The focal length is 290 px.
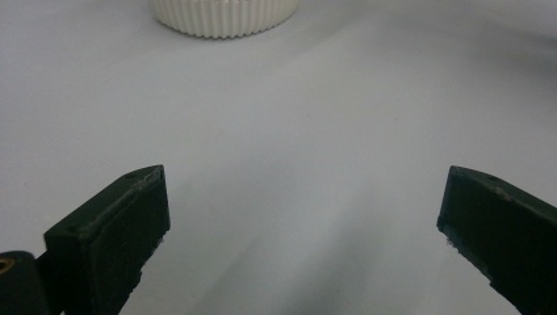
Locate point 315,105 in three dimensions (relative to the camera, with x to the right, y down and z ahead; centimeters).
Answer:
(2.7, -3.7, 20.4)

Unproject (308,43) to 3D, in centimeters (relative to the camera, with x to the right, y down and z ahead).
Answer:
(2.6, -10.3, 25.7)

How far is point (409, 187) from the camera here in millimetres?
166

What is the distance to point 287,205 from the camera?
5.97 inches

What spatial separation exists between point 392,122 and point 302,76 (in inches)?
3.01

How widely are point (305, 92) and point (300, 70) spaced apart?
28 mm

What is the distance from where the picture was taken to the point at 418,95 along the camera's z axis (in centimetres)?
22.2

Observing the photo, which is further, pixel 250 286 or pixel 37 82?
pixel 37 82

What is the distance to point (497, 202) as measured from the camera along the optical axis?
71mm

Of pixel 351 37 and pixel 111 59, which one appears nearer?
pixel 111 59

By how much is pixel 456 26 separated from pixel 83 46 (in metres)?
0.359

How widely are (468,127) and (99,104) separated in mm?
255

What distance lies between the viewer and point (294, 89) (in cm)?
21.3

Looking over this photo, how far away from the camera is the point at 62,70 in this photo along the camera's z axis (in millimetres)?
206

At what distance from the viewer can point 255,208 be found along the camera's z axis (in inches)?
5.87

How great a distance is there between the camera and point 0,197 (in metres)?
0.141

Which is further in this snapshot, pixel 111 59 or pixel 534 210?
pixel 111 59
